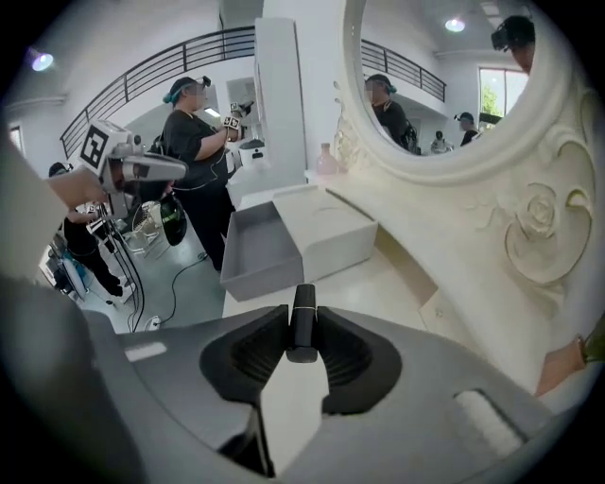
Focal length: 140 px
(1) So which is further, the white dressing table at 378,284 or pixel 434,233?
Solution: the white dressing table at 378,284
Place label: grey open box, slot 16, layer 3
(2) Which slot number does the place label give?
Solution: Slot 16
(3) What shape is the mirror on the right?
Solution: The mirror looks round or oval.
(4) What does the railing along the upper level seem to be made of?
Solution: Dark metal
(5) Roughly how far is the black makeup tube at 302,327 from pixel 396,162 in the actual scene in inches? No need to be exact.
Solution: 14 inches
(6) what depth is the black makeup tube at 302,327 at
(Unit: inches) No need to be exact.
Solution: 4 inches
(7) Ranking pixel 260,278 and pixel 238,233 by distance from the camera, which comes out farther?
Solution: pixel 238,233
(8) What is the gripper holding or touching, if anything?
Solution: A small black tube-like object
